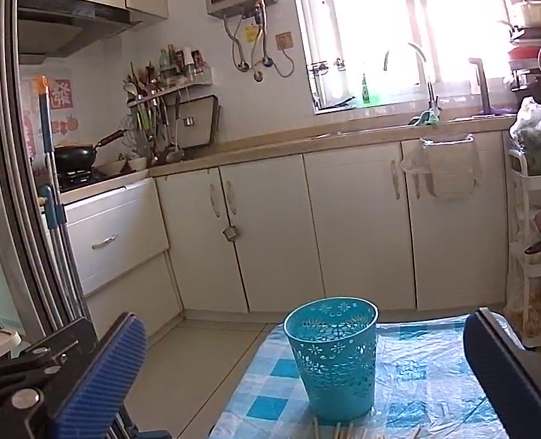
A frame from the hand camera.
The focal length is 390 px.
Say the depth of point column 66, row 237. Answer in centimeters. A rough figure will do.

About 71 centimeters.

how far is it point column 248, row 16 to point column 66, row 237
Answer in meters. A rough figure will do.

1.65 meters

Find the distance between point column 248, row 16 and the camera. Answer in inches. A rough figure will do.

Maybe 74 inches.

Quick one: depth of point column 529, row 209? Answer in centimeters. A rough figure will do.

Looks like 107 centimeters.

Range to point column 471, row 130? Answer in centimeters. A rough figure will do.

Looks like 118 centimeters.

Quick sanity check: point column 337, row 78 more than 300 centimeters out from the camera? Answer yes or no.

no

